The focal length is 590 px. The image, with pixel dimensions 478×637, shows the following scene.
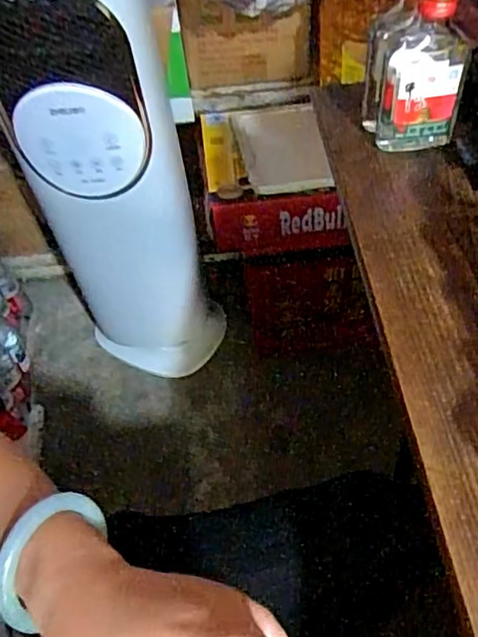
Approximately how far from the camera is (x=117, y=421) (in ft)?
4.31

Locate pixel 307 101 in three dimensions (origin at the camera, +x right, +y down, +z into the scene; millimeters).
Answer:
(132, -399, 1145)

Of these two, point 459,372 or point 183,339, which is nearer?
point 459,372

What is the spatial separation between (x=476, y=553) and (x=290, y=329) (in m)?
0.93

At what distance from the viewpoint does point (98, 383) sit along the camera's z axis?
4.427 ft

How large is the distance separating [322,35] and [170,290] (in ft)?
1.77

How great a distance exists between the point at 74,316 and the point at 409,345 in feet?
4.03

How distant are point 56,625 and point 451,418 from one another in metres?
0.26

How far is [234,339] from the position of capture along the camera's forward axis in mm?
1281

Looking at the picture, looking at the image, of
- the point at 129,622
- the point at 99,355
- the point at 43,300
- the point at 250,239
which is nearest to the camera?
the point at 129,622

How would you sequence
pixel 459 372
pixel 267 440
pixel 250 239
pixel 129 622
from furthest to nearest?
pixel 267 440, pixel 250 239, pixel 459 372, pixel 129 622

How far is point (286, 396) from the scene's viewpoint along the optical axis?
1.25 m

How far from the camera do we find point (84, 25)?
78.1cm

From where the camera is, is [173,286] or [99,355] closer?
[173,286]

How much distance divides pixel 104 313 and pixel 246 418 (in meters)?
0.38

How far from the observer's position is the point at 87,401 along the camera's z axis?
4.379 feet

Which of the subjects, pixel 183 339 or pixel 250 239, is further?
pixel 183 339

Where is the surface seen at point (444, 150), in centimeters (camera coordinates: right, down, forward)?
(18.0, -14.5, 51.7)

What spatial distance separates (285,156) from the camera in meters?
1.08

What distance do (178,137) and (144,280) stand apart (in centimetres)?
28.5

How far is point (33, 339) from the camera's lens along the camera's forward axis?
141.3 centimetres

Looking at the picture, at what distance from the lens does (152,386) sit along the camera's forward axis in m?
1.33

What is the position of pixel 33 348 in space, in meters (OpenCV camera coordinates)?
(-0.466, 0.076, 1.397)
